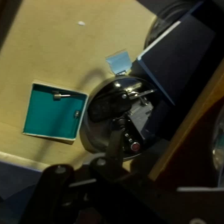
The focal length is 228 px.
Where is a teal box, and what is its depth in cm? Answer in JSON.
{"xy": [52, 113], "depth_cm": 31.4}
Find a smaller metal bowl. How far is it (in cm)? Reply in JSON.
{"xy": [90, 138], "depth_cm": 34.7}
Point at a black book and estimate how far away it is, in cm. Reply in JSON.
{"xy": [177, 59], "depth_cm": 31.9}
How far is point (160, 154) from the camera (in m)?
0.397
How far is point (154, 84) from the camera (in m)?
0.336
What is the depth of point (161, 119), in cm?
34.4
